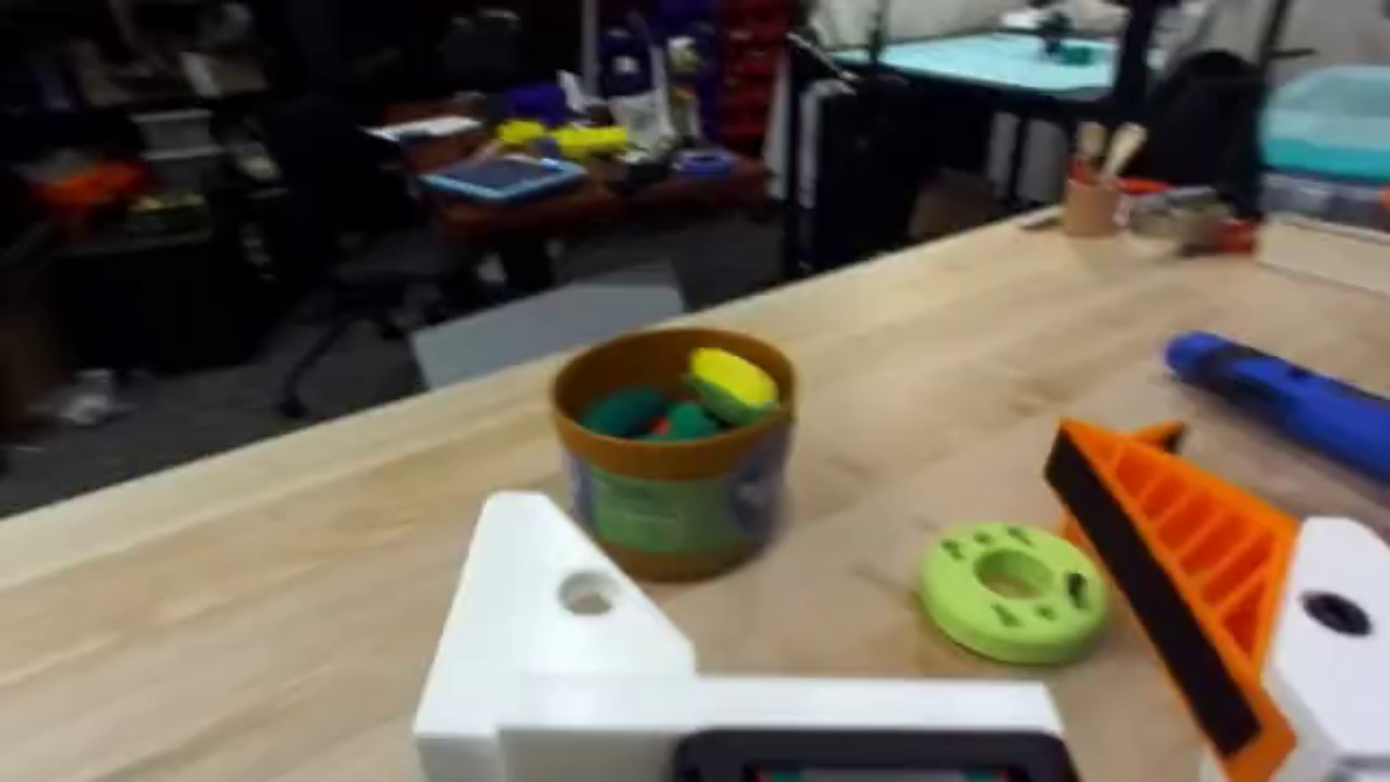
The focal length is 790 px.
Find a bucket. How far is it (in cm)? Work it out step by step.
Position in the image: (678, 500)
Edges: (565, 453), (787, 453)
Apparent span = 787 - 565 = 222 px
Actual span ≈ 11.8 cm
Distance from the camera = focal length * actual span / apparent span = 790 * 11.8 / 222 = 42.0 cm
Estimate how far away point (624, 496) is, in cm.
41.1
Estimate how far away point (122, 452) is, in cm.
253.3
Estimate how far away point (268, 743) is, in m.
0.36
